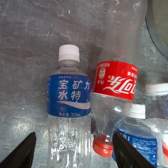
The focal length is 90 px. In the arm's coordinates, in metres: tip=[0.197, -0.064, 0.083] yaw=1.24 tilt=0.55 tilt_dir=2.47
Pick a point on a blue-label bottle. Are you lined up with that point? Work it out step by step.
Blue-label bottle: pixel (68, 96)
Going straight down, the gripper lands at: (69, 128)
Gap right in the picture ≈ -0.003 m
Gap up in the picture ≈ 0.038 m
Picture right, in the arm's axes = (cos(yaw), sin(yaw)) = (cos(1.24), sin(1.24)) = (0.325, 0.946)
Picture up, in the arm's axes = (-sin(yaw), cos(yaw)) = (-0.946, 0.325)
Move = gap right × picture right + gap up × picture up = -0.003 × (0.325, 0.946) + 0.038 × (-0.946, 0.325) = (-0.037, 0.010) m
Target = tip + move = (0.197, -0.064) + (-0.037, 0.010) = (0.160, -0.054) m
Distance to move = √((-0.037)² + 0.010²) = 0.038 m
Lined up (within 0.02 m)? 0.038 ≥ 0.02, so no
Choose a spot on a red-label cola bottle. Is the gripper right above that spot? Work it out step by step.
Red-label cola bottle: pixel (114, 81)
Going straight down, the gripper lands at: (69, 128)
Gap right in the picture ≈ 0.061 m
Gap up in the picture ≈ 0.055 m
Picture right, in the arm's axes = (cos(yaw), sin(yaw)) = (cos(1.24), sin(1.24)) = (0.325, 0.946)
Picture up, in the arm's axes = (-sin(yaw), cos(yaw)) = (-0.946, 0.325)
Move = gap right × picture right + gap up × picture up = 0.061 × (0.325, 0.946) + 0.055 × (-0.946, 0.325) = (-0.032, 0.076) m
Target = tip + move = (0.197, -0.064) + (-0.032, 0.076) = (0.165, 0.012) m
Distance to move = √((-0.032)² + 0.076²) = 0.082 m
Lined up (within 0.02 m)? 0.082 ≥ 0.02, so no
